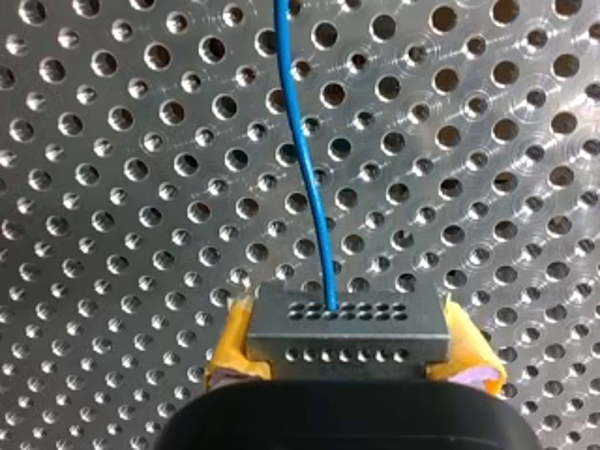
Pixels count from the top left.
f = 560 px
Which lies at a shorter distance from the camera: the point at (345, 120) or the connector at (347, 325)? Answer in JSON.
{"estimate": "connector at (347, 325)"}
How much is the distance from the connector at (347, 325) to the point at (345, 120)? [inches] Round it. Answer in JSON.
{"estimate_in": 4}
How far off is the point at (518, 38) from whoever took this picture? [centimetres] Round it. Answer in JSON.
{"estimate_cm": 19}
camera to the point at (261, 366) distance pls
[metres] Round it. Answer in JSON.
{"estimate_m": 0.12}
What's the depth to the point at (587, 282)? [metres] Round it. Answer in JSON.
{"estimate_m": 0.22}
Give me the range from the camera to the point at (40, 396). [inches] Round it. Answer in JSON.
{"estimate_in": 11}
